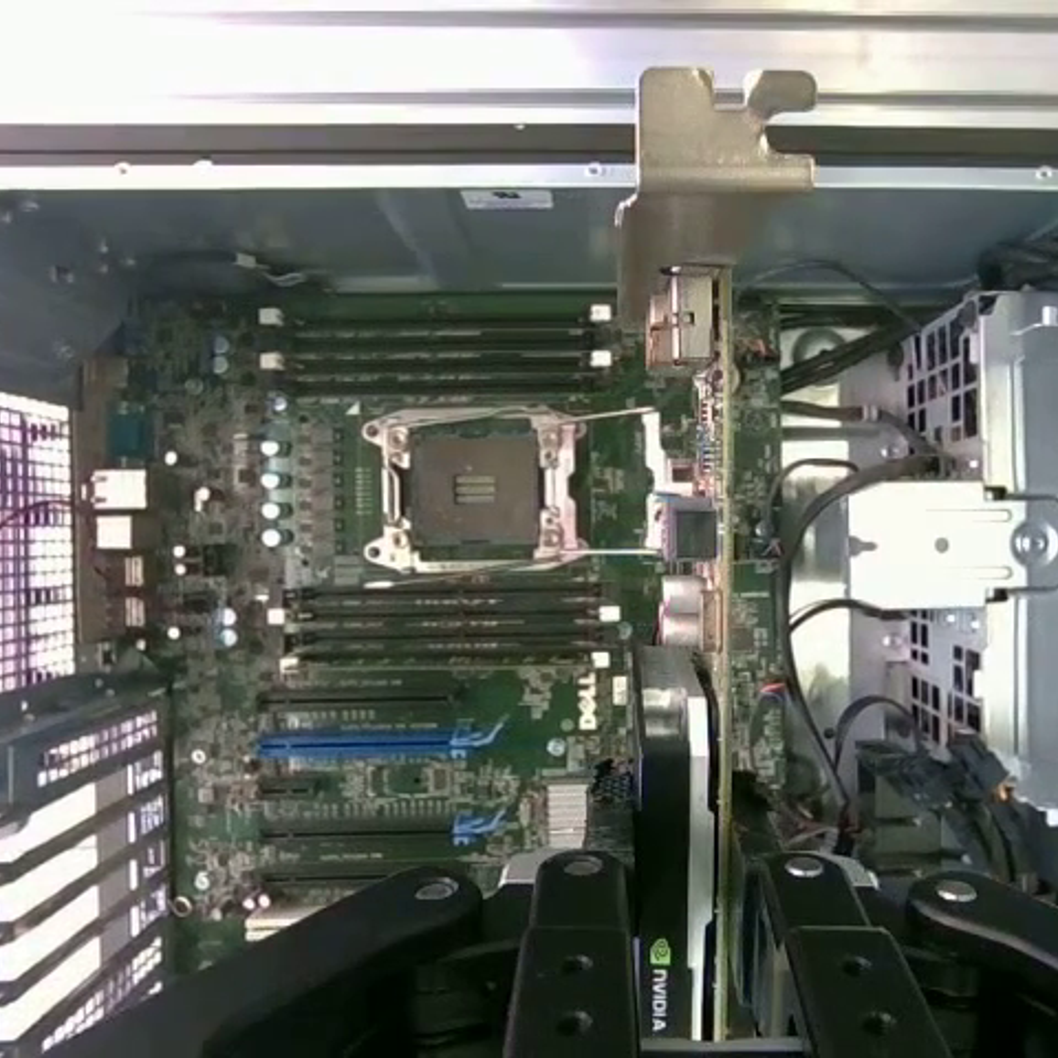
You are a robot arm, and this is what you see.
Prompt: For the cpu socket, is its width over 20 cm?
Response: no

Prompt: If I'm looking through this camera, how far away is the motherboard? Use cm. Round it.
Response: 40 cm

